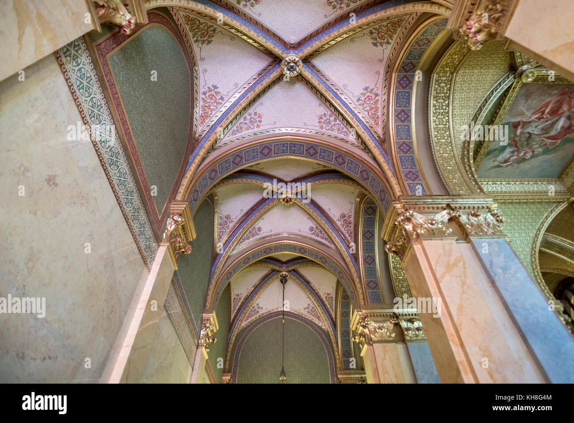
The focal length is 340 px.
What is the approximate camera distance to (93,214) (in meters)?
3.43

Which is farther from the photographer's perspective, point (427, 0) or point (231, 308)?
point (231, 308)

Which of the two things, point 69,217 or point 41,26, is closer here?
point 41,26

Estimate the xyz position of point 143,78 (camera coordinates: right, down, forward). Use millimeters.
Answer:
(-1955, -1807, 4582)

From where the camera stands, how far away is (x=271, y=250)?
992cm

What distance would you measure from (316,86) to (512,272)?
15.1ft

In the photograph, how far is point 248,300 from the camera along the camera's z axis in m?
12.2

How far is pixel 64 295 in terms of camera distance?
294 centimetres

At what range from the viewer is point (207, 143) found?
253 inches

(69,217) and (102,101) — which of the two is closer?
(69,217)

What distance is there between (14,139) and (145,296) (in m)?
2.46

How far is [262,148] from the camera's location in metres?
7.05

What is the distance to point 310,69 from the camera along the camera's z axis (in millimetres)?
6508

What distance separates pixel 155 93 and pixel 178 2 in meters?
1.37

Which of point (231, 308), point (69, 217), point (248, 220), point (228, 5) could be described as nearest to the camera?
point (69, 217)

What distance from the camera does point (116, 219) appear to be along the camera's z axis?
3891 mm

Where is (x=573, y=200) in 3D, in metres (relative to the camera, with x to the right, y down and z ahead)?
(6.14, -0.25, 7.21)

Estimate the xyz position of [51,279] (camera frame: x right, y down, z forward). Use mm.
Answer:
(-1968, 568, 2807)

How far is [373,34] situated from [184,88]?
355cm

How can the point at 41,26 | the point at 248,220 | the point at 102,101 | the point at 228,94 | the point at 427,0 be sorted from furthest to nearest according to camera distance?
1. the point at 248,220
2. the point at 228,94
3. the point at 427,0
4. the point at 102,101
5. the point at 41,26

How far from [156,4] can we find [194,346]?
6.76 metres

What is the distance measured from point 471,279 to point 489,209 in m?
1.30
